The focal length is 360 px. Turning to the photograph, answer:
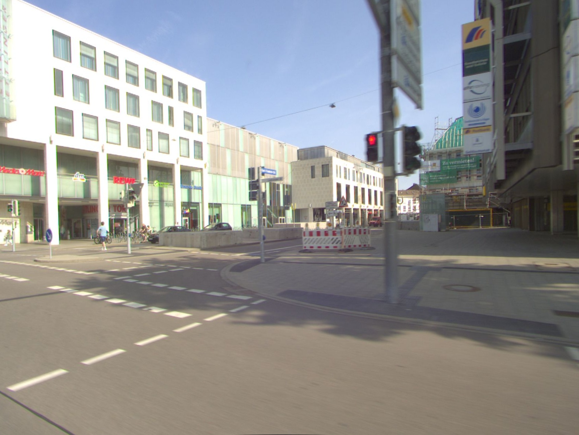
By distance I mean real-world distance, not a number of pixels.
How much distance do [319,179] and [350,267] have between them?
63393 mm

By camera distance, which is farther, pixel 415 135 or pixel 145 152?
pixel 145 152

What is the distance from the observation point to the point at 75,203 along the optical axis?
43.1m

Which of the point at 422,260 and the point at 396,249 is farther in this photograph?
the point at 422,260

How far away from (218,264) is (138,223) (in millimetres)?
37954

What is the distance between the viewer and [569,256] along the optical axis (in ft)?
41.9

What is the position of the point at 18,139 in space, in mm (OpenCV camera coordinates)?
(-24319, -6745, 31365)

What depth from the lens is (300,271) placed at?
1112cm

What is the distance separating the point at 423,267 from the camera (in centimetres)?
1115

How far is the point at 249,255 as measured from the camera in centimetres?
1765

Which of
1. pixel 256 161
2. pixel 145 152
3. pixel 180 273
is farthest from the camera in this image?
pixel 256 161

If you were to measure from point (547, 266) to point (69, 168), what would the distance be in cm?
4195

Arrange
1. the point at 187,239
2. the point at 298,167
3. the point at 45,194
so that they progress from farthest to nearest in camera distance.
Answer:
1. the point at 298,167
2. the point at 45,194
3. the point at 187,239

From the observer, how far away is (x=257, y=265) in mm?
12820

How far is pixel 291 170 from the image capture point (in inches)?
3069

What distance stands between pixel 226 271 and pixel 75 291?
15.1 feet

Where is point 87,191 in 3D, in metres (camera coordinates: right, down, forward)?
(-22.72, -2.75, 39.29)

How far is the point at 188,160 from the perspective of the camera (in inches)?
1890

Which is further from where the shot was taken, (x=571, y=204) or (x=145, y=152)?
(x=145, y=152)

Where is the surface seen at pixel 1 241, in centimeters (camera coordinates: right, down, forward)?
(-2864, 226, 3460)

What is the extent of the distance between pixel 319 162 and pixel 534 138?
6141cm

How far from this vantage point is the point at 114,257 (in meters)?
16.5

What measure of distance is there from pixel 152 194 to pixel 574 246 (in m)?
43.6
